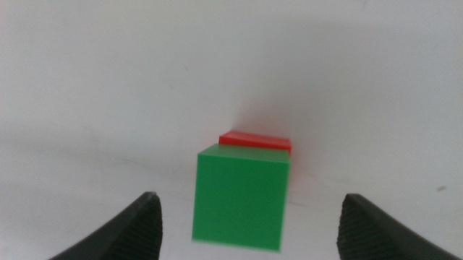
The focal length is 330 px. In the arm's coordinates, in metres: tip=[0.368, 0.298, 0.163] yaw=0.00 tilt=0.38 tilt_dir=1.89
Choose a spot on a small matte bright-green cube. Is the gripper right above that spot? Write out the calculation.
Small matte bright-green cube: at (241, 172)
Going straight down, the gripper lands at: (253, 196)
Offset right in the picture ≈ -0.006 m
Offset up in the picture ≈ 0.013 m
Picture right, in the arm's axes = (cos(yaw), sin(yaw)) = (cos(0.00), sin(0.00)) = (1.000, 0.000)
Picture up, in the arm's axes = (-sin(yaw), cos(yaw)) = (0.000, 1.000)
Move = offset right × picture right + offset up × picture up = -0.006 × (1.000, 0.000) + 0.013 × (0.000, 1.000) = (-0.006, 0.013) m
New position = tip + move = (0.368, 0.298) + (-0.006, 0.013) = (0.362, 0.311) m
Distance to move = √((-0.006)² + 0.013²) = 0.014 m
Lined up (within 0.02 m)? 0.014 < 0.02, so yes
